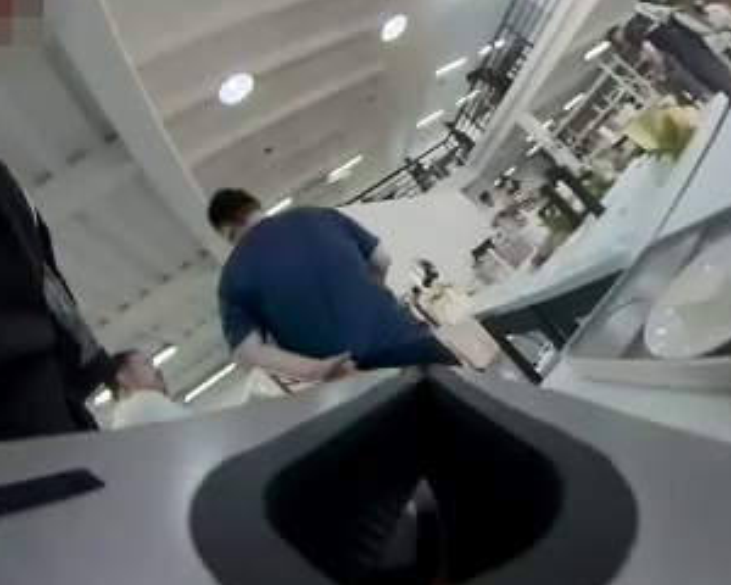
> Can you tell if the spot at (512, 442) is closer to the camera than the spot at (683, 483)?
no
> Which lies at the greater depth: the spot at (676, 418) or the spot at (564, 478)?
Farther: the spot at (676, 418)
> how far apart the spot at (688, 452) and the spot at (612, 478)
About 1.7 cm.
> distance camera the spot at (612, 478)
Somewhere near 5.6 cm.
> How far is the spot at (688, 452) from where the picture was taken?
Approximately 5.5 cm.
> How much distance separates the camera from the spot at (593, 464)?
I'd say 6.0 cm.
